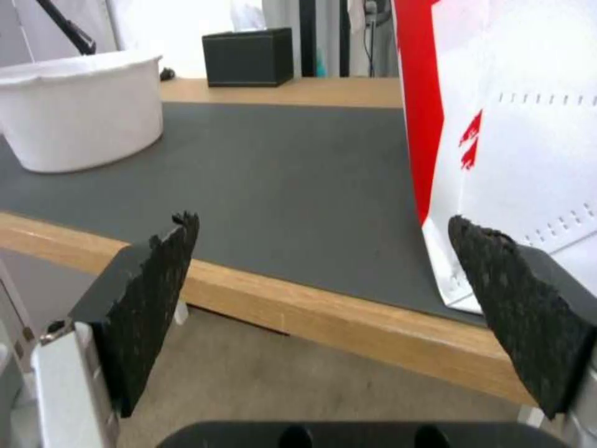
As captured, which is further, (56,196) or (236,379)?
(236,379)

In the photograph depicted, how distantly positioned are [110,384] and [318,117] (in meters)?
0.485

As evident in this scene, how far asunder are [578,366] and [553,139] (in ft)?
0.388

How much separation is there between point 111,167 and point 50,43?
946mm

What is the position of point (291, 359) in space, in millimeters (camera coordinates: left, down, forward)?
(29, 408, 1216)

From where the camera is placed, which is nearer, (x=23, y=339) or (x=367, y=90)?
(x=367, y=90)

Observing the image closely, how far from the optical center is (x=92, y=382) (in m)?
0.062

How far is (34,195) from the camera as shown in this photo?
1.189ft

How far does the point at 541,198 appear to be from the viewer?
16.4 cm

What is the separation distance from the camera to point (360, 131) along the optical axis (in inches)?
17.91

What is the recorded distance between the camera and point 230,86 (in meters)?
0.771

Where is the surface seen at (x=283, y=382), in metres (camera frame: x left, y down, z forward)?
(0.058, 0.450, 1.140)

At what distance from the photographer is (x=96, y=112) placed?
372 millimetres

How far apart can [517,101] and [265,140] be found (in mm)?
340

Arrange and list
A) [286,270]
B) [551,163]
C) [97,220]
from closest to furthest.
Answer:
1. [551,163]
2. [286,270]
3. [97,220]

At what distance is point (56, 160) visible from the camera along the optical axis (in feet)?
1.257

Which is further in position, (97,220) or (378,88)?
(378,88)

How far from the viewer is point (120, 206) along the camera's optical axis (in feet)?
1.074

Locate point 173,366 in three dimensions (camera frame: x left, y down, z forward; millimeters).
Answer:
(499, 426, 1198)

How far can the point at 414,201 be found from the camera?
0.299 meters

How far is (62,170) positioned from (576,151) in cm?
50.9

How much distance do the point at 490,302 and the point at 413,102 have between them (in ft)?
0.418

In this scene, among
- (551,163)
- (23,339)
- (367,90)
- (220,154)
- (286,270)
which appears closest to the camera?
(551,163)
